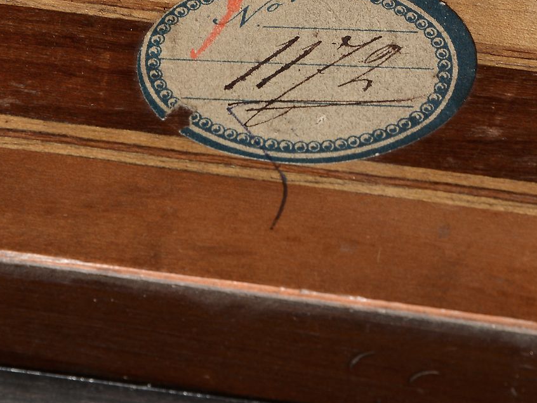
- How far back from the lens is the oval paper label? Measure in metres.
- Approximately 0.187 m
